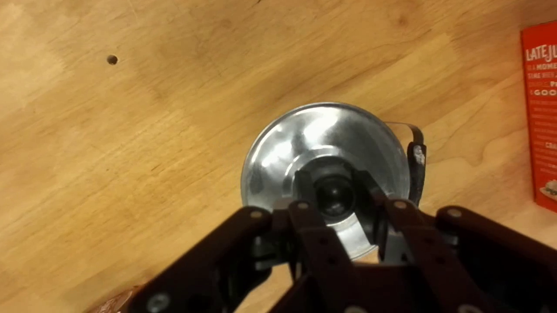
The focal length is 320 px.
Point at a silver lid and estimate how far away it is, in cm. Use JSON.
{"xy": [323, 129], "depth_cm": 17.8}
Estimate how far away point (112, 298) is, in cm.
35.5
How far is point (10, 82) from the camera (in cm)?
30.2
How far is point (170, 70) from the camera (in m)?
0.310
